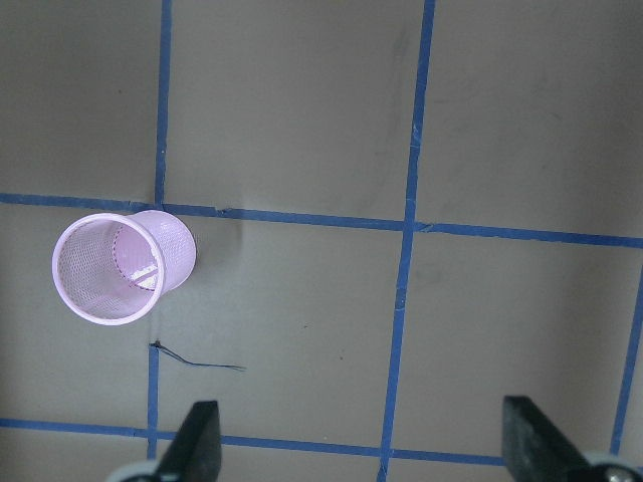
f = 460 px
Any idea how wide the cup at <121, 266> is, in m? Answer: approx. 0.120 m
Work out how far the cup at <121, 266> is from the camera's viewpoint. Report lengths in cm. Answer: approx. 45.7 cm
